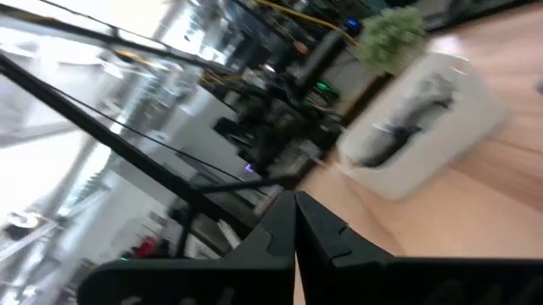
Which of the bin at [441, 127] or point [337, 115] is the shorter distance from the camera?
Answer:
the bin at [441, 127]
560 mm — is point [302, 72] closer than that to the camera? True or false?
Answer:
false
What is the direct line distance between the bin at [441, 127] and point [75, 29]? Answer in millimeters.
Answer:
2388 mm
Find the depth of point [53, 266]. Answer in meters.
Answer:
4.345 m
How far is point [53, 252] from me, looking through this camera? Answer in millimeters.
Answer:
4336 mm
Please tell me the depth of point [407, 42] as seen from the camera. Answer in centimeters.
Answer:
57.2 cm
